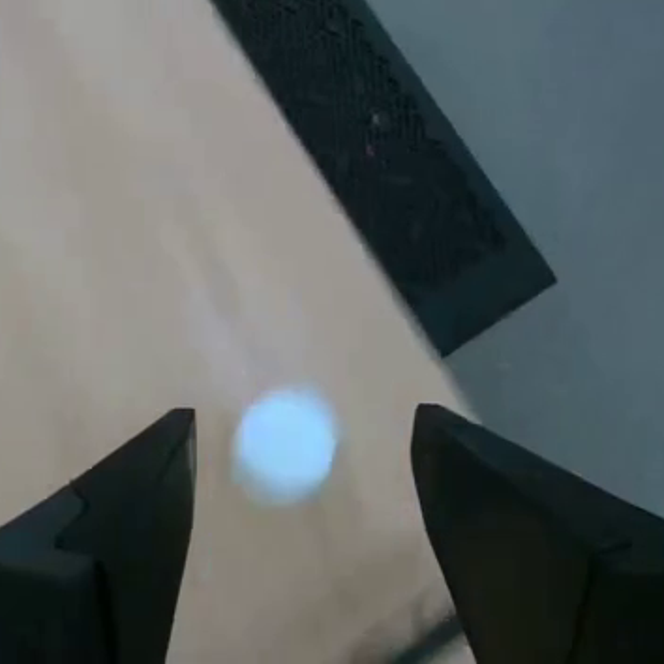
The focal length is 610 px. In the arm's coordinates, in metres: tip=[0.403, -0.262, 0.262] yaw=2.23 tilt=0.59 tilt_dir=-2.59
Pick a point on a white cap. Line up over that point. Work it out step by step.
White cap: pixel (286, 441)
Where the gripper would land: (272, 444)
Gap right in the image ≈ 0.003 m
Gap up in the image ≈ 0.001 m
Image right, in the arm's axes = (cos(yaw), sin(yaw)) = (cos(2.23), sin(2.23)) = (-0.612, 0.790)
Image up, in the arm's axes = (-sin(yaw), cos(yaw)) = (-0.790, -0.612)
Move = gap right × image right + gap up × image up = 0.003 × (-0.612, 0.790) + 0.001 × (-0.790, -0.612) = (-0.003, 0.002) m
Target = tip + move = (0.403, -0.262) + (-0.003, 0.002) = (0.400, -0.260) m
Length of the move = √((-0.003)² + 0.002²) = 0.004 m
Already lined up (within 0.02 m)? 0.004 < 0.02, so yes
